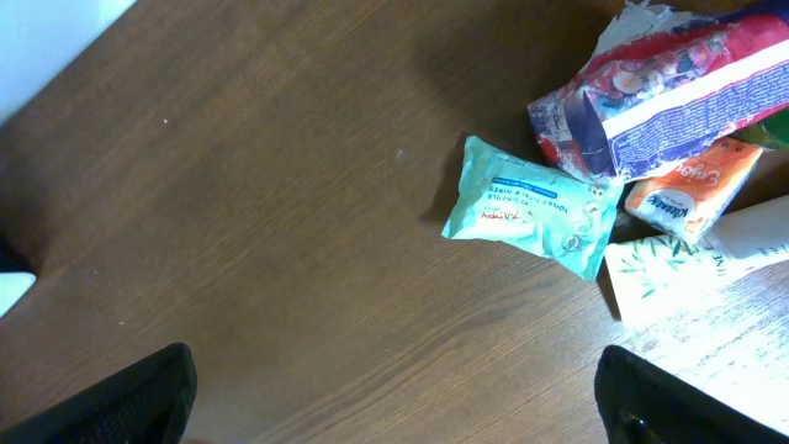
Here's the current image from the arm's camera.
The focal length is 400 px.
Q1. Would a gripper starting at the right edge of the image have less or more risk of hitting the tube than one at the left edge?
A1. more

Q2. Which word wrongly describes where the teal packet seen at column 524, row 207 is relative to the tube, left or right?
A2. right

